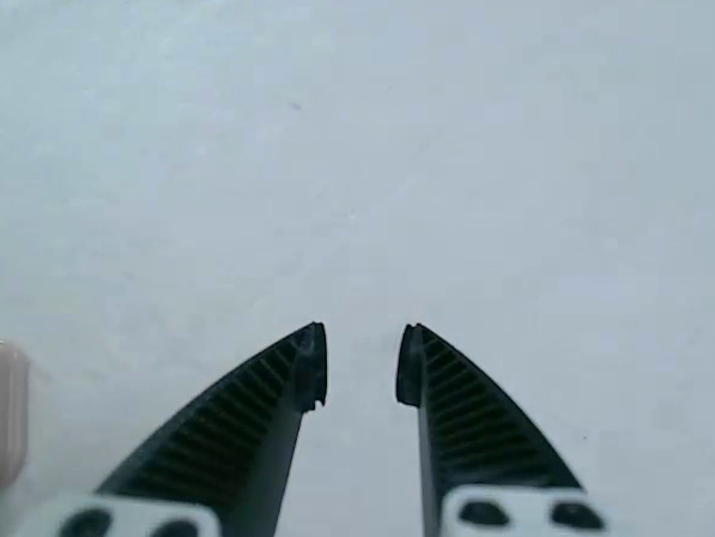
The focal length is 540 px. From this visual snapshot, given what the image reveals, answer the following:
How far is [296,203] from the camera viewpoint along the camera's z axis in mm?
293

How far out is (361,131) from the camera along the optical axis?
0.306 m

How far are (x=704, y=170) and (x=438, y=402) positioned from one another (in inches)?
10.16

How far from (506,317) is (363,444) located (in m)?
0.092

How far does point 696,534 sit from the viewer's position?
22.7 cm

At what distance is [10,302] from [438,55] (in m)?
0.273

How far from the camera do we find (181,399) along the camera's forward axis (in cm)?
25.9

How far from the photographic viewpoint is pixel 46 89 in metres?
0.331

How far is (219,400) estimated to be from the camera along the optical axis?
0.104 m

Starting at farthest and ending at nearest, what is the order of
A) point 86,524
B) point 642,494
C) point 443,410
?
point 642,494 > point 443,410 > point 86,524

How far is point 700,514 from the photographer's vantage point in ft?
0.753

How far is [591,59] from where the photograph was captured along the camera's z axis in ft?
1.026

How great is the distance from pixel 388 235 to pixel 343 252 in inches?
1.00

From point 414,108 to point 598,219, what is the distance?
0.117 meters

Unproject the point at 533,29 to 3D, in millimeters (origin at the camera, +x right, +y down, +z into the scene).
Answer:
(104, -141, 323)

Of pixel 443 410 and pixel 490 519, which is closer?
pixel 490 519

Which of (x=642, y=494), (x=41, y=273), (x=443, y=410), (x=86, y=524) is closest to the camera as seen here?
(x=86, y=524)

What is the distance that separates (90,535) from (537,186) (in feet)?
0.863

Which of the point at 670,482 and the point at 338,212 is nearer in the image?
the point at 670,482

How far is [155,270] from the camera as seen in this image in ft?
0.934

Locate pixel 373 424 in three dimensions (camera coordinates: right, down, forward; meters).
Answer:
(0.007, 0.073, 0.250)

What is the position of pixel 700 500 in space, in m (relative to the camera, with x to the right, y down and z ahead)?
(0.148, 0.100, 0.231)
